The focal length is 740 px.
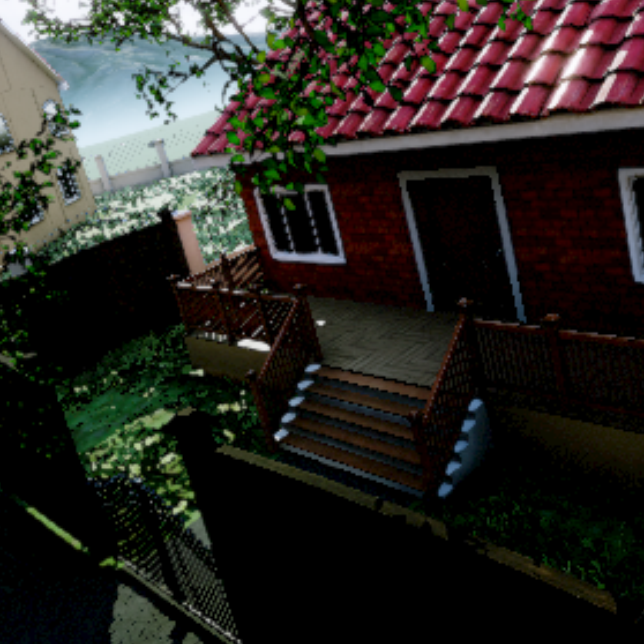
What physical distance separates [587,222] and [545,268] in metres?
0.95

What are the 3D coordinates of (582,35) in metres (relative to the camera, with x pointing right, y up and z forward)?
(3.12, 3.44, 8.40)

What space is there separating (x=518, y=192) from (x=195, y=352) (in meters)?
6.56

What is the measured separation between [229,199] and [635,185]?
892 inches

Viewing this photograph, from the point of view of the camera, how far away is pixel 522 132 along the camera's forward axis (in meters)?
8.27

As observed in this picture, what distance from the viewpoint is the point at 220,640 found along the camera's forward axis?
24.6 feet

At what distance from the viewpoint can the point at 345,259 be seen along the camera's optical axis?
12.4m

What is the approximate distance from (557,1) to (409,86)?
2.25 metres

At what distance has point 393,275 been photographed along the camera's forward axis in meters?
11.8

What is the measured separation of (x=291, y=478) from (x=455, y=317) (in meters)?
6.46

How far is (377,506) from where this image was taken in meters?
4.47

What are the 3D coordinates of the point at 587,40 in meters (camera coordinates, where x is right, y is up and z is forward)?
(3.05, 3.26, 8.08)

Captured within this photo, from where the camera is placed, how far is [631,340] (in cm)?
697

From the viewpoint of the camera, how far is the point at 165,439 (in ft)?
37.3

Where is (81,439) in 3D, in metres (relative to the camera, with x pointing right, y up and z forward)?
(-3.83, -1.80, 12.25)

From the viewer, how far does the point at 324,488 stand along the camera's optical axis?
4.78 metres

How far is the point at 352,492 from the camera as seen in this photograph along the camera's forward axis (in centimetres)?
466
